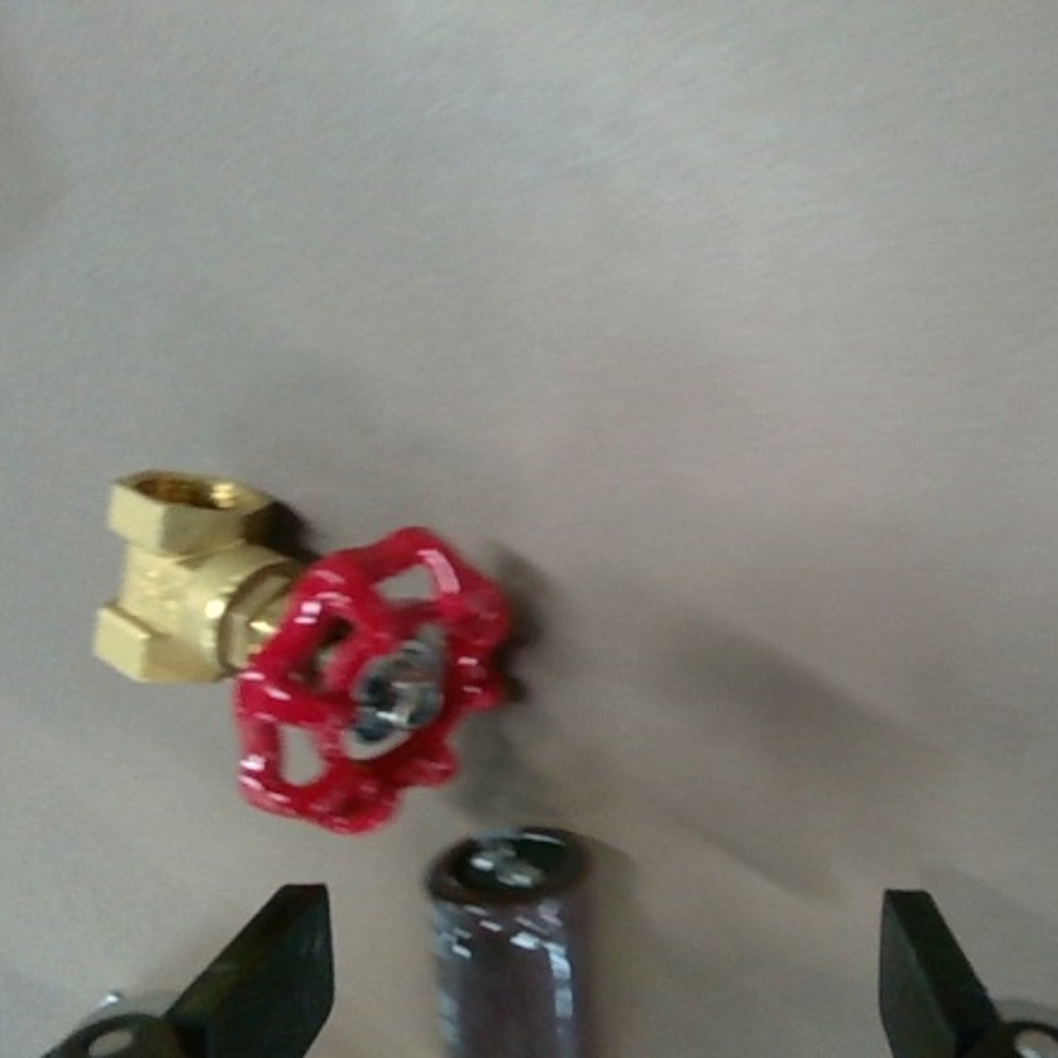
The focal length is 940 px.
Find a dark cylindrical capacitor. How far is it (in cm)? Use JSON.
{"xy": [518, 987], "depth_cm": 16.0}
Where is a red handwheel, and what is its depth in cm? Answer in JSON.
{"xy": [369, 679], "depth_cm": 13.9}
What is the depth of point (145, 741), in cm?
19.8
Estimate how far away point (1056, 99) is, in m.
0.14
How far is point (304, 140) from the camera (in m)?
0.16
